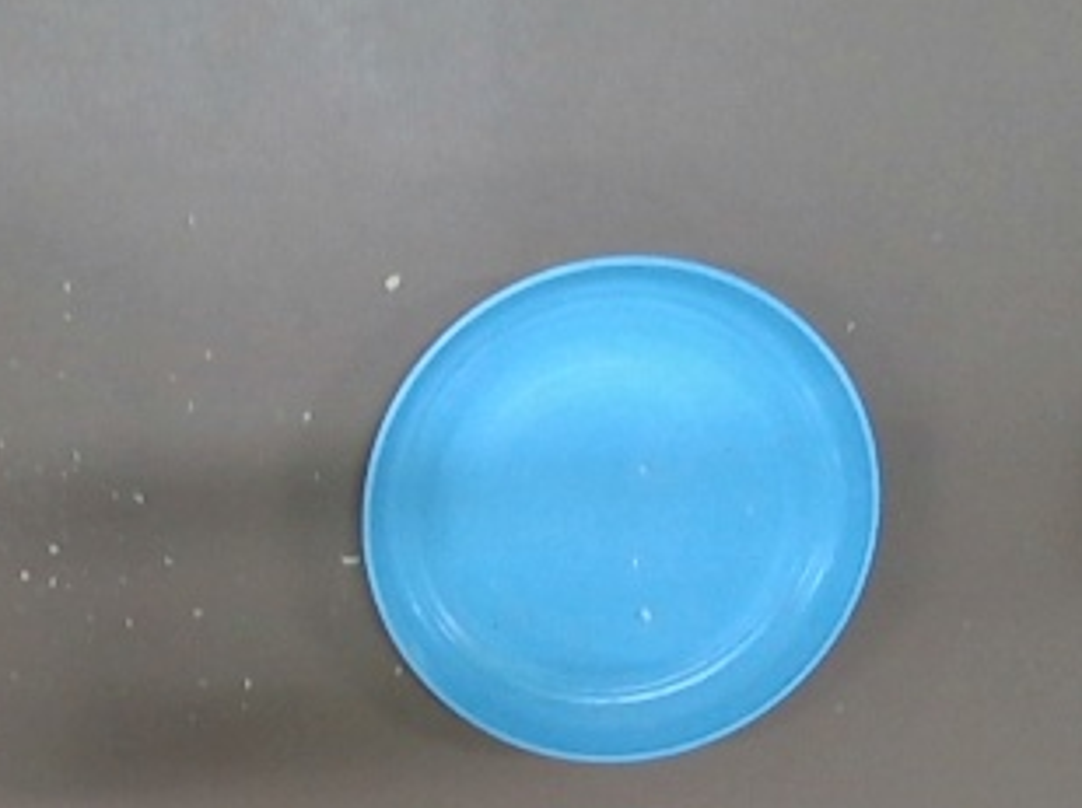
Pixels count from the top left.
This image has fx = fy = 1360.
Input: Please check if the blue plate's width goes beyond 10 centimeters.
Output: Yes
